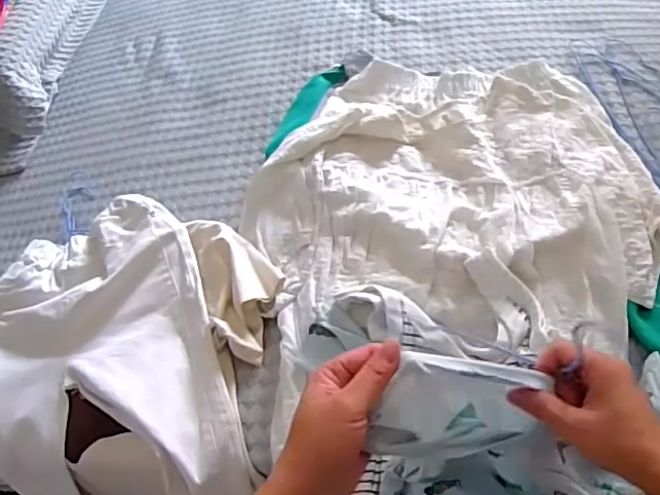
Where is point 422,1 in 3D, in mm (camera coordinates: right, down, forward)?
(145, -437, 1058)

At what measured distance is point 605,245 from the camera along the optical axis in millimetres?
670

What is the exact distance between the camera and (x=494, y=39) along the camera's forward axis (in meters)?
0.964

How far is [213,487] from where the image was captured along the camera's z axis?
2.139 feet

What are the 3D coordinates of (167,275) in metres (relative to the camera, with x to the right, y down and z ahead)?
(-0.213, 0.034, 0.800)

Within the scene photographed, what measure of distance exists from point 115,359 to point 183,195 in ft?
0.907

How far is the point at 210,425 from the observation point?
0.677 meters

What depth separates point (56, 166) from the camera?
102.1 centimetres

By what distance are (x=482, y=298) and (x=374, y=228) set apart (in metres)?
0.153

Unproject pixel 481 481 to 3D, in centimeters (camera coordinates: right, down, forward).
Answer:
(13.1, 21.4, 53.8)

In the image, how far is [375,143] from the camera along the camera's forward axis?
2.712 feet

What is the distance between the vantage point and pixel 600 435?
389 millimetres

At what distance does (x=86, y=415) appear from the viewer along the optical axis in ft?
2.413

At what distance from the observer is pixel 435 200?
0.755 metres
